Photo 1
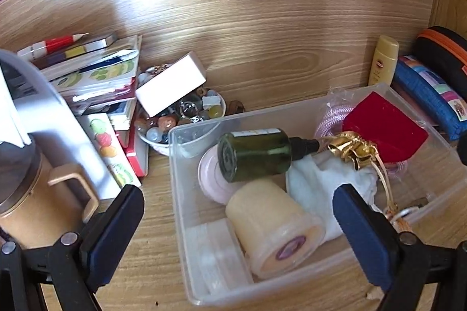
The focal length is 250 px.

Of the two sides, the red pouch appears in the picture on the right.
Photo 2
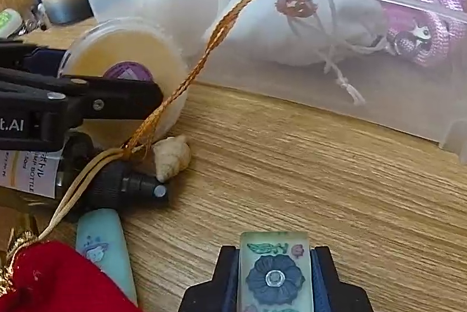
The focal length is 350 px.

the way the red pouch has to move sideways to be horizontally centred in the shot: right.
